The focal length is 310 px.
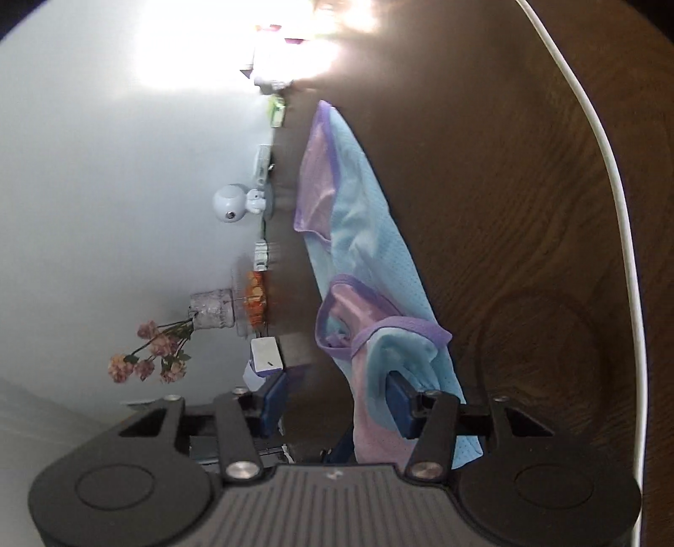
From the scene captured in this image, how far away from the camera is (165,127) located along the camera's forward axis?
1.529ft

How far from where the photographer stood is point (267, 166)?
58.8 centimetres

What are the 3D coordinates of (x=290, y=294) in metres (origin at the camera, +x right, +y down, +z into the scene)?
(-0.077, -0.018, 0.531)

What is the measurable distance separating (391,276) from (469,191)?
8.0 cm

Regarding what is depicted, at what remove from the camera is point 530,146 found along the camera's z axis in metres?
0.09

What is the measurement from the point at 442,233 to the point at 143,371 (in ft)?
3.47

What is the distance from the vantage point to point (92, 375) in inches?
53.14

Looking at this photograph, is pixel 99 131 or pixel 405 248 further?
pixel 99 131

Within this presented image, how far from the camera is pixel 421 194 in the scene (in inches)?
6.67

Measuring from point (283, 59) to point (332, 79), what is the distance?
0.19 meters

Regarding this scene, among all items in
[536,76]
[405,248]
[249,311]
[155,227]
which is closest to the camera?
[536,76]

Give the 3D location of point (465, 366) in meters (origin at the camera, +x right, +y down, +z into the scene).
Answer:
(0.068, 0.032, 0.152)

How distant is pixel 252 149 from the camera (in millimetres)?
587

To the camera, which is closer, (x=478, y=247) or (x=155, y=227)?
(x=478, y=247)

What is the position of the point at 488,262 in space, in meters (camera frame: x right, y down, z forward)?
(0.069, -0.019, 0.130)

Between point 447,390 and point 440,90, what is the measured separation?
164mm

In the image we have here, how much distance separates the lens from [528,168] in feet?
0.32

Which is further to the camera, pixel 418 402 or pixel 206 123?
pixel 206 123

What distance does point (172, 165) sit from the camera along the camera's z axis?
0.55 meters

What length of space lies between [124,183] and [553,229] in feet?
2.43

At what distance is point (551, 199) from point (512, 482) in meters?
0.10

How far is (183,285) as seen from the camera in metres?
0.94

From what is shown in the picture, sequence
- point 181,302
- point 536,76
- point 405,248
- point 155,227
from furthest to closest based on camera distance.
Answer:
1. point 181,302
2. point 155,227
3. point 405,248
4. point 536,76
